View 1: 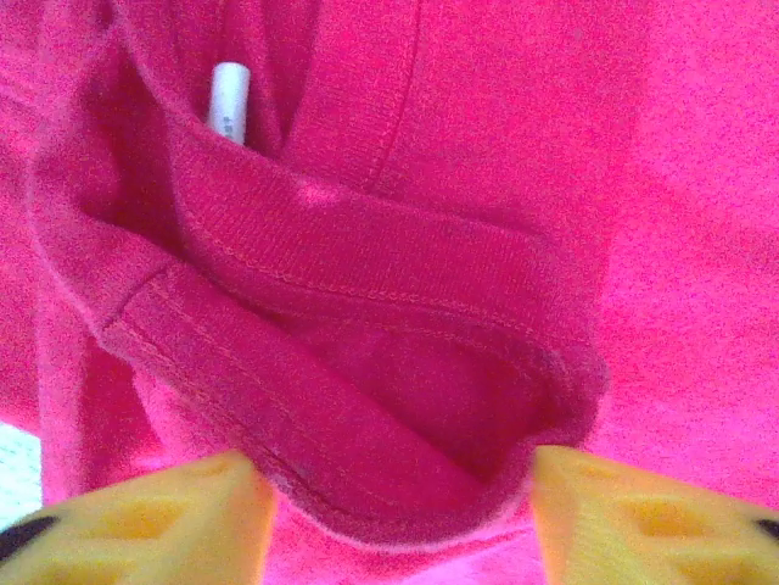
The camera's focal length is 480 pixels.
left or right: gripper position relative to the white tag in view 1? Right.
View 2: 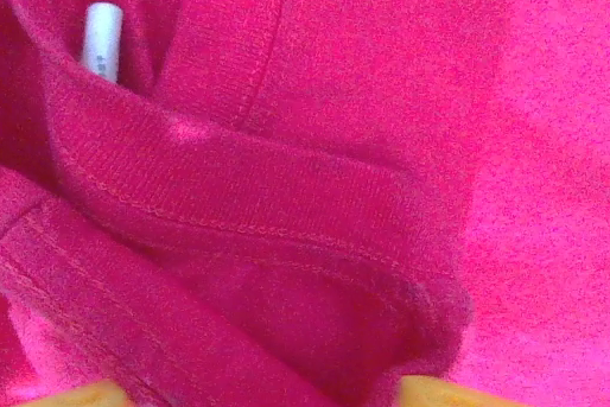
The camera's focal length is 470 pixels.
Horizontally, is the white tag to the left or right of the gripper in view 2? Left.
